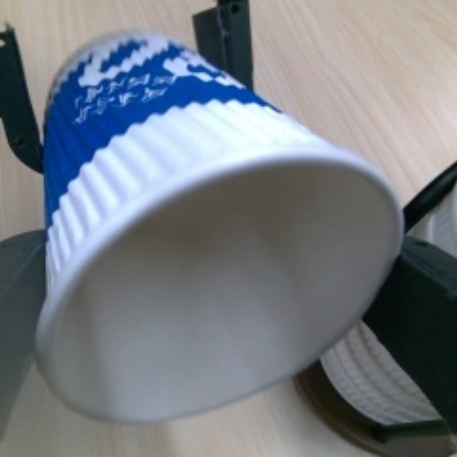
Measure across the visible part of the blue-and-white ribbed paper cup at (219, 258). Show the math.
Physical size ≈ 7.7 cm
Opposite edges: (214, 406), (226, 77)
Apparent size = sqrt((226 - 214)^2 + (406 - 77)^2) = 329 px
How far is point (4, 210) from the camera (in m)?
0.277
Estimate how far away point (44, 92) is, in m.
0.336
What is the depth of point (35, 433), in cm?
21.2
